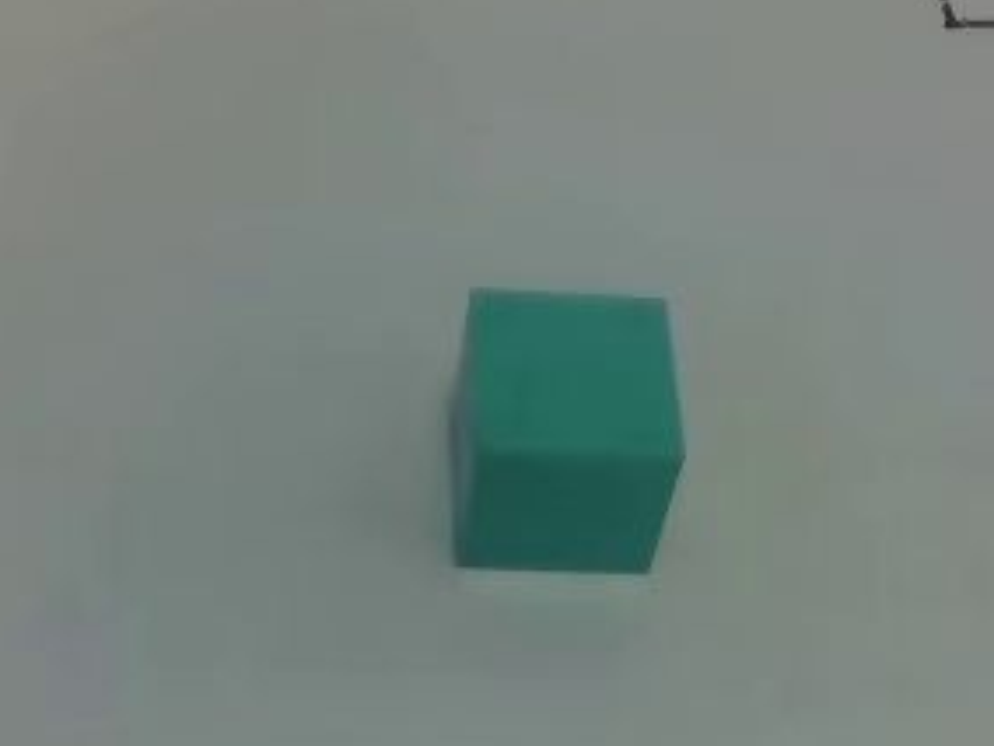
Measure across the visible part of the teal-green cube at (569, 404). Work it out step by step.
True span ≈ 5.4 cm
Edge pixels: (564, 567), (573, 294)
Span in pixels = √((573 - 564)² + (567 - 294)²) = 273 px
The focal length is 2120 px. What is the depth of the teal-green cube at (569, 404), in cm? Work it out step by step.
Depth = focal length × true span / span in pixels = 2120 × 5.4 / 273 = 41.9 cm
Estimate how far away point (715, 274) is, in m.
0.483
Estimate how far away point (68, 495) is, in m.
0.428
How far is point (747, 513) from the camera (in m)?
0.445
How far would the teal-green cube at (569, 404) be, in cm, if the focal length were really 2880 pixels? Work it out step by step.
Depth = focal length × true span / span in pixels = 2880 × 5.4 / 273 = 57.0 cm
